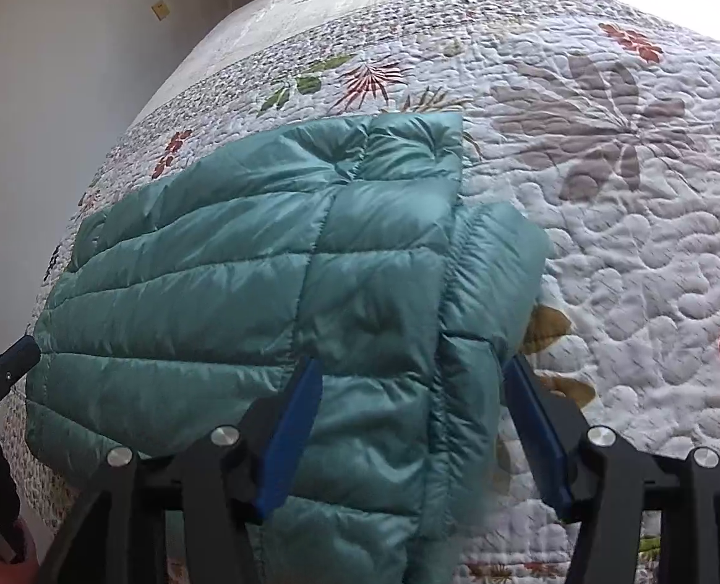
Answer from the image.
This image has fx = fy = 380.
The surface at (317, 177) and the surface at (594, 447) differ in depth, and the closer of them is the surface at (594, 447).
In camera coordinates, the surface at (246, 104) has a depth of 47.7 cm.
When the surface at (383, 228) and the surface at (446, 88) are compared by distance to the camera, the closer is the surface at (383, 228).
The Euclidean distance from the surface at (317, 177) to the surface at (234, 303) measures 9.5 cm.
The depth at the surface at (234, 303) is 18.8 cm.
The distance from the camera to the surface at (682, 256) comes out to 16.6 cm.
